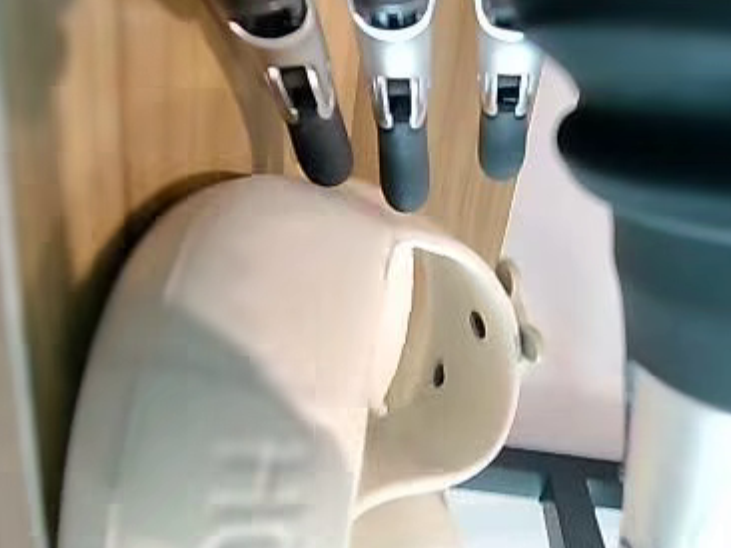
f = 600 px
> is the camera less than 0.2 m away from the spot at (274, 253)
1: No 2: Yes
2
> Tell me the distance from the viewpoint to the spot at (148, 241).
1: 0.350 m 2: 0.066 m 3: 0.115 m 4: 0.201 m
2
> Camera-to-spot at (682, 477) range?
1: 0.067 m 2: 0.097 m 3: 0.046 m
1
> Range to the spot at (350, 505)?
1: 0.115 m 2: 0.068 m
2
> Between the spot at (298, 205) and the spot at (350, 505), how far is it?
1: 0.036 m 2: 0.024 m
1
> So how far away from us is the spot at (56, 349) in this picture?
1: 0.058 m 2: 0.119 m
1
